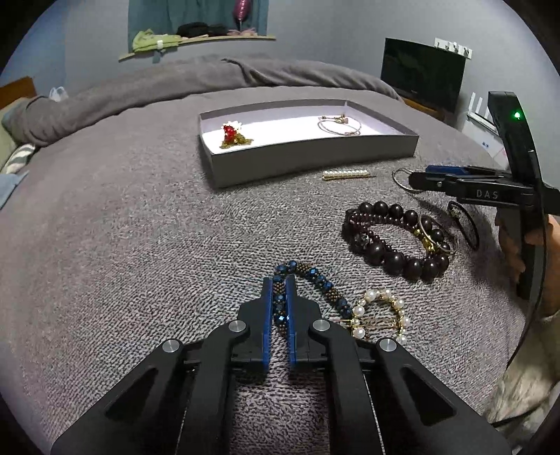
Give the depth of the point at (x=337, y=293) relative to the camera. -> 11.8cm.
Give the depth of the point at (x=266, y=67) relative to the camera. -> 61.5cm.
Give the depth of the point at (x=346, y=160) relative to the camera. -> 22.8cm.
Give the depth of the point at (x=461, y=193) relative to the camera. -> 13.1cm.
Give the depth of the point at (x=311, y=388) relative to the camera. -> 8.2cm.
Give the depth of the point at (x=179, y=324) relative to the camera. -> 10.0cm.
